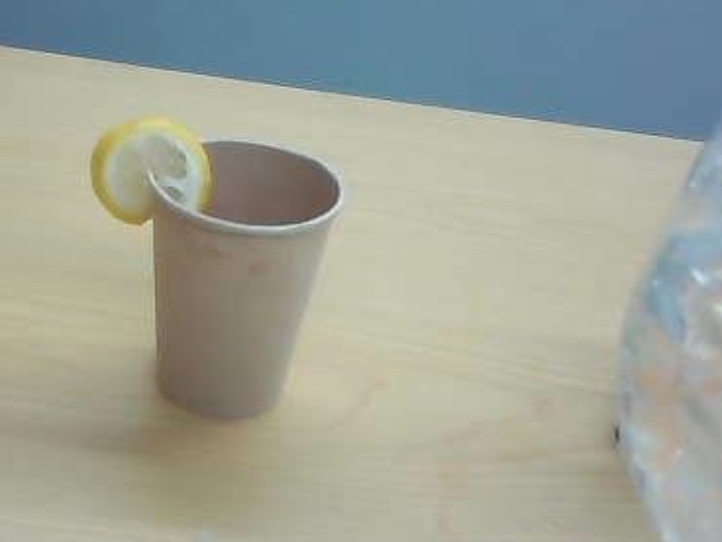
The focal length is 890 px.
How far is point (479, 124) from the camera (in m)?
0.688
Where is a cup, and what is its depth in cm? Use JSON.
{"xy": [232, 260], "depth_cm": 30.7}
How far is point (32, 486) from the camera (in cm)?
31.5
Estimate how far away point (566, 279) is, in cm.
48.8
